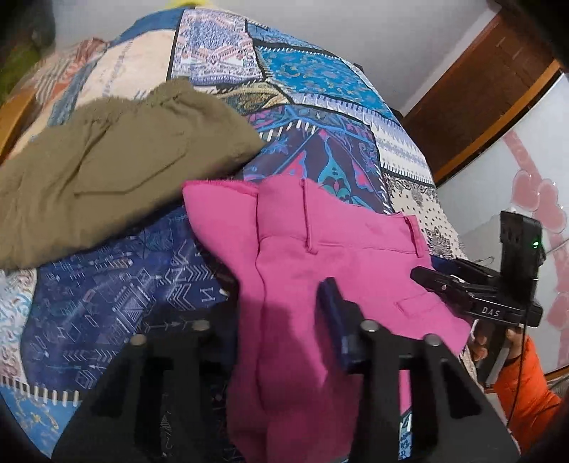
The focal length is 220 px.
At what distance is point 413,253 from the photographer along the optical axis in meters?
0.192

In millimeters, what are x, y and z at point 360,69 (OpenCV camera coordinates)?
(562, -1197, 1244)

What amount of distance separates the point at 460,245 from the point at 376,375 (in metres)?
0.427

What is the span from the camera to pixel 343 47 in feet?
3.660

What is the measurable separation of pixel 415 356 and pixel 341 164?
0.631ft

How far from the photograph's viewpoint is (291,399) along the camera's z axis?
77 millimetres

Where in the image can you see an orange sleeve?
[526,388]

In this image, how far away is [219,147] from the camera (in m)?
0.160

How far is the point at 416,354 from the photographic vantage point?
0.057m

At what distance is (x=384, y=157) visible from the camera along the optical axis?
282 millimetres

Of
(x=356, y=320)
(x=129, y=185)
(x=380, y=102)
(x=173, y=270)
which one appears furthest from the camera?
(x=380, y=102)

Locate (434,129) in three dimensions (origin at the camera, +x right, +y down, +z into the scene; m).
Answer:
(1.396, -0.942, 1.538)

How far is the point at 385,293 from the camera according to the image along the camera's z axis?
0.483 ft

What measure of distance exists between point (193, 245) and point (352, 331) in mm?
99

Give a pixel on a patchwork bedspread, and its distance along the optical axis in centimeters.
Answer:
(313, 71), 33.3 centimeters

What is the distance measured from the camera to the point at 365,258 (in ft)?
0.497

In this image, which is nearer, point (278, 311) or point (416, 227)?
point (278, 311)

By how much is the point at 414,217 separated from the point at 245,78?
33.8 cm
